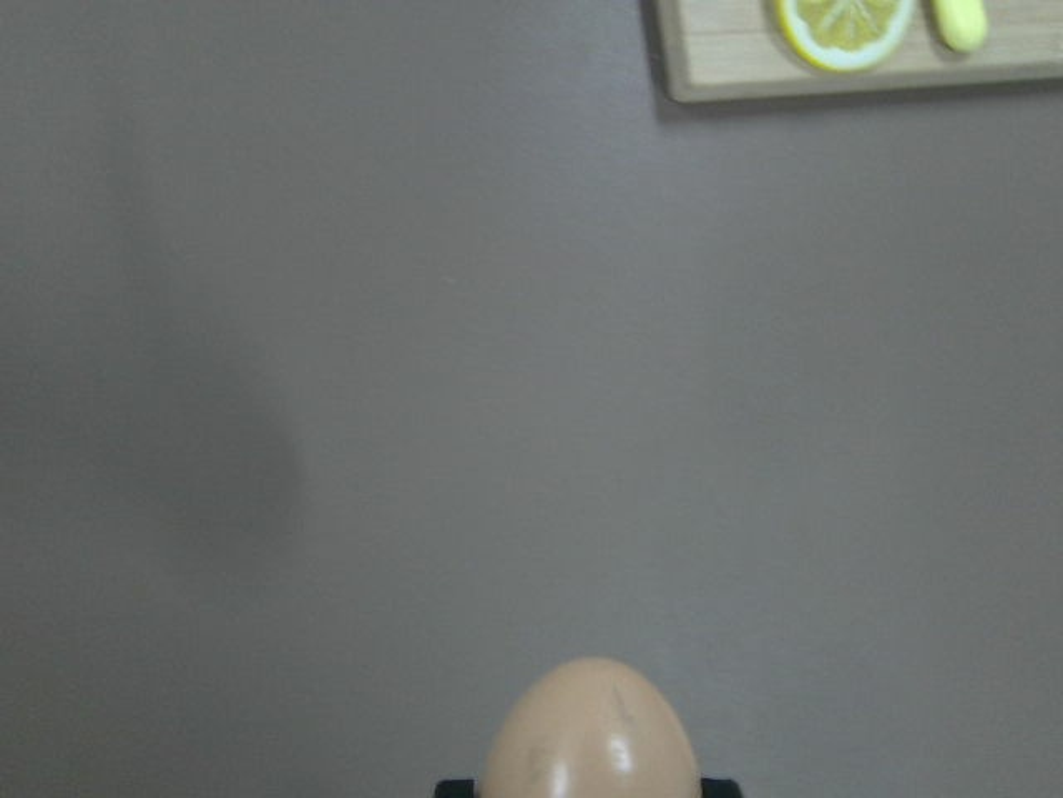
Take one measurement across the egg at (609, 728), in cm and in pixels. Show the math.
Actual size ≈ 3.5 cm
Edges: (502, 728), (683, 728)
Apparent size = 683 - 502 = 181 px
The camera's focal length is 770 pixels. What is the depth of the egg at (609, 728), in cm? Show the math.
Depth = focal length × actual size / apparent size = 770 × 3.5 / 181 = 14.9 cm
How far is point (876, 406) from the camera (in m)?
0.332
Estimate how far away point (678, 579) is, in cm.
30.6
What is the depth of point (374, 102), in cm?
28.2
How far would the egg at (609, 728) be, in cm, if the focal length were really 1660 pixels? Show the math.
Depth = focal length × actual size / apparent size = 1660 × 3.5 / 181 = 32.1 cm
